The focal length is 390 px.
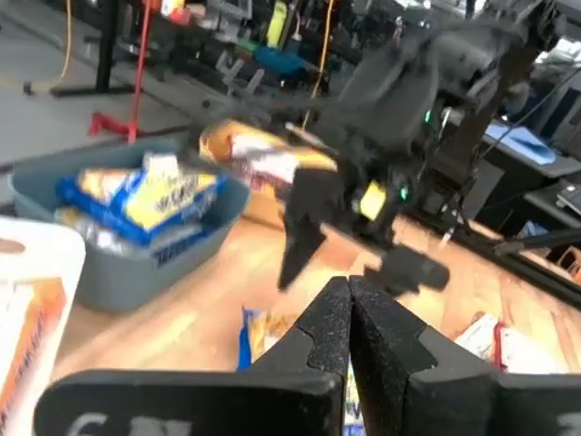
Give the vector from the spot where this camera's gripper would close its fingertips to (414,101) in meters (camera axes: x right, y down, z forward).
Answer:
(0.071, -0.101, 0.159)

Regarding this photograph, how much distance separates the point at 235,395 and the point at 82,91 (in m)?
3.033

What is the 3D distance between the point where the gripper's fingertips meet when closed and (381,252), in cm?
21.5

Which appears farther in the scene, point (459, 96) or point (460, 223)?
point (460, 223)

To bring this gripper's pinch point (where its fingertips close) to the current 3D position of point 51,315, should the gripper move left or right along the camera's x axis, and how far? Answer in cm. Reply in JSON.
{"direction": "left", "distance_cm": 17.7}

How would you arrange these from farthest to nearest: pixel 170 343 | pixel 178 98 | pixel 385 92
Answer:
pixel 178 98 > pixel 170 343 > pixel 385 92

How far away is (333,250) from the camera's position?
0.567 meters

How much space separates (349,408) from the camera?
13.46 inches

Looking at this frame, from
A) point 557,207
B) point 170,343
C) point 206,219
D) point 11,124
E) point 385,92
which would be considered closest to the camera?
point 385,92

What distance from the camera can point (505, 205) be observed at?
110.9 cm

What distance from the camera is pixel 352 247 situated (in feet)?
1.947

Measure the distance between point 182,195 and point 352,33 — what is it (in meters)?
3.311

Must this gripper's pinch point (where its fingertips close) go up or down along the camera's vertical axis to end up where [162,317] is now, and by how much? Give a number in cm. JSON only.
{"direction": "down", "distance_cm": 7.2}

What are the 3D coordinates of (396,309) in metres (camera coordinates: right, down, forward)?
(0.022, 0.019, 0.080)

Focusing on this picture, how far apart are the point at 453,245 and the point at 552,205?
0.489 metres

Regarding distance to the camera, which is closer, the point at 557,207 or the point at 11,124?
the point at 557,207

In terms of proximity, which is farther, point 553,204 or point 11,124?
point 11,124

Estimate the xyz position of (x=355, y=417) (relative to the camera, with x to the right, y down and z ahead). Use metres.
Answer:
(0.057, 0.174, 0.337)

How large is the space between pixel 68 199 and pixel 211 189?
0.135 meters

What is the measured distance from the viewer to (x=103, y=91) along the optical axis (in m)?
2.732

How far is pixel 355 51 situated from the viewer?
10.805 ft

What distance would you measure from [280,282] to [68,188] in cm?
22.1

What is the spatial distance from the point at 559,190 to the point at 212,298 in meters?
1.116

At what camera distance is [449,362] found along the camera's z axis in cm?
5.9

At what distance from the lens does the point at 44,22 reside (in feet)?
11.259

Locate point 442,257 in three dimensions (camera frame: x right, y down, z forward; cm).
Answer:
(26.7, 6.9, 67.7)

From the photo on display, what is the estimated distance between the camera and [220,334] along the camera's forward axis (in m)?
0.372
